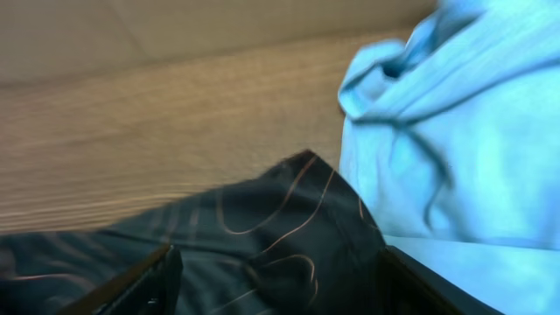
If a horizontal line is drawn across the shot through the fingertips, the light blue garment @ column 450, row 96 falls above it.
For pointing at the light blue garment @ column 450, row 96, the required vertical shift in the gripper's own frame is up.
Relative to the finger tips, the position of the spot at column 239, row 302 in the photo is lower.
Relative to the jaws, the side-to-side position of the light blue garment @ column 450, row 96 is 9 centimetres to the right.
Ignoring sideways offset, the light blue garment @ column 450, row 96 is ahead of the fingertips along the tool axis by 8 centimetres.
